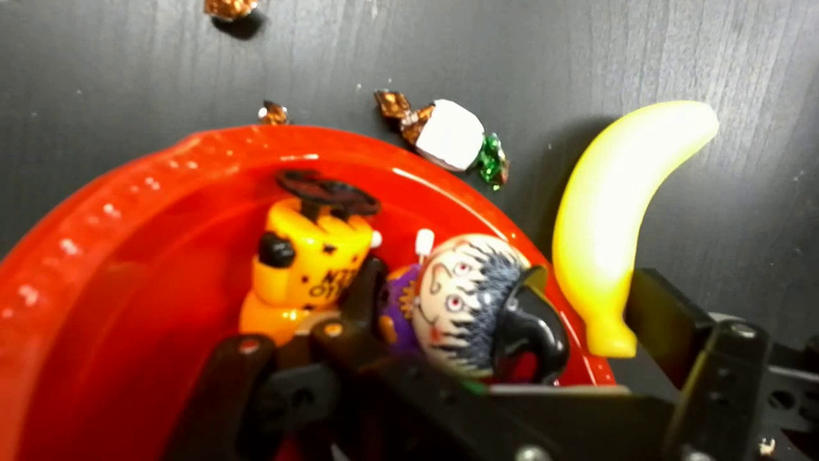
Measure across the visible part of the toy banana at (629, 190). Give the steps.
Physical size: about 8.5 cm
Opposite edges: (582, 319), (662, 102)
Apparent size = sqrt((662 - 582)^2 + (319 - 102)^2) = 231 px
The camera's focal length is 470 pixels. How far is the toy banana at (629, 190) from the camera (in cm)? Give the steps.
Depth = focal length * physical size / apparent size = 470 * 8.5 / 231 = 17.3 cm
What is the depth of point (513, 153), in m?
0.183
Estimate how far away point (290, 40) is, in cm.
16.3
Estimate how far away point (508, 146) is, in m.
0.182
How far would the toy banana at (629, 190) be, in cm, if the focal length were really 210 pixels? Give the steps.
Depth = focal length * physical size / apparent size = 210 * 8.5 / 231 = 7.7 cm
